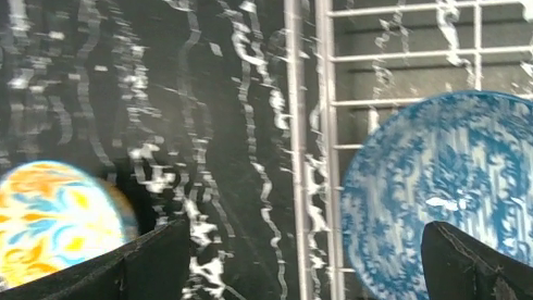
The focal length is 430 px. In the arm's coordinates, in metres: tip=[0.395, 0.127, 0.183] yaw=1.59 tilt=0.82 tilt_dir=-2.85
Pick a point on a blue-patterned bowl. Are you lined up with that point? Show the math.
Blue-patterned bowl: at (488, 163)
Where the gripper would land if lowered straight down: (345, 203)
Offset right in the picture: about 0.069 m
Offset up in the picture: about 0.018 m
Picture right, in the arm's axes = (cos(yaw), sin(yaw)) = (cos(1.59), sin(1.59)) = (-0.019, 1.000)
Picture up, in the arm's axes = (-sin(yaw), cos(yaw)) = (-1.000, -0.019)
Move = offset right * picture right + offset up * picture up = 0.069 * (-0.019, 1.000) + 0.018 * (-1.000, -0.019) = (-0.019, 0.069) m
Target = tip + move = (0.395, 0.127) + (-0.019, 0.069) = (0.376, 0.196) m
Length of the move = sqrt((-0.019)^2 + 0.069^2) = 0.072 m
Lined up (within 0.02 m)? 0.072 >= 0.02, so no
